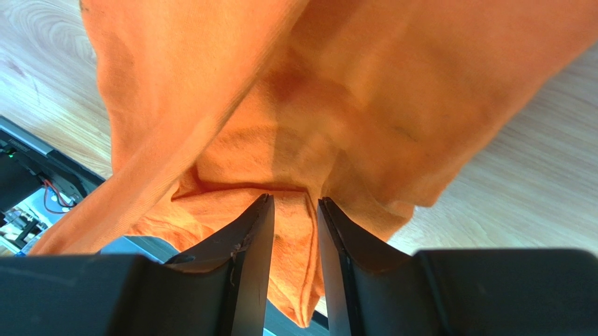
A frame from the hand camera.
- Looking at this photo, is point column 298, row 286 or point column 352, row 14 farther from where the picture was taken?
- point column 298, row 286
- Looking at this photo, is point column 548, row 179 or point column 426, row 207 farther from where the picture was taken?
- point column 426, row 207
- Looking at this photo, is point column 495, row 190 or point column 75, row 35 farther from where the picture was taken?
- point column 75, row 35
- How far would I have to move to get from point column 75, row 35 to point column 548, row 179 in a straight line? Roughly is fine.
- roughly 234 mm
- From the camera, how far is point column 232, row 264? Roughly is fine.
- roughly 68 mm
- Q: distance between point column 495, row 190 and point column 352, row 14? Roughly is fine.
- roughly 79 mm
